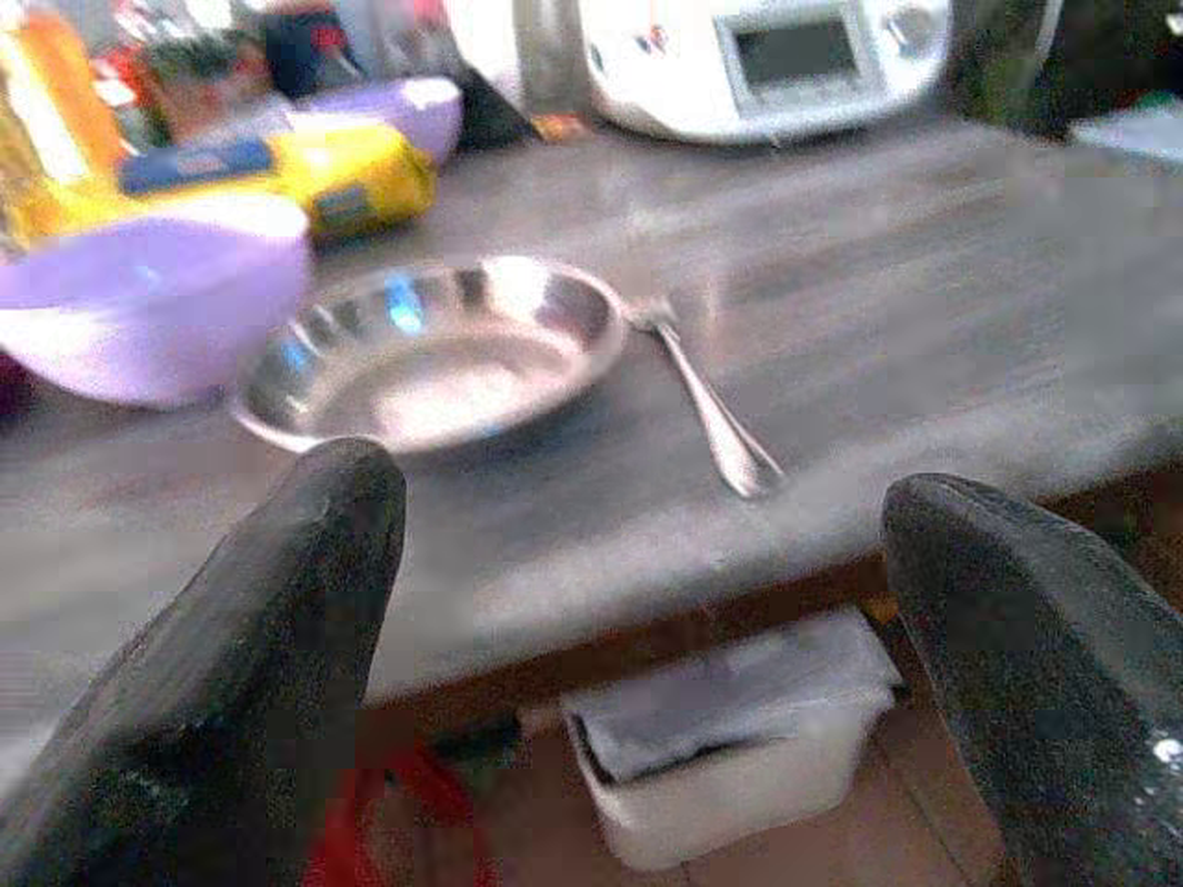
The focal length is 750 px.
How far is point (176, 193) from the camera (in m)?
0.457
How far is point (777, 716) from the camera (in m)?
0.711
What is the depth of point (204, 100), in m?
0.578
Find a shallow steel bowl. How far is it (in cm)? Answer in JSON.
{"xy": [433, 352], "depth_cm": 33.5}
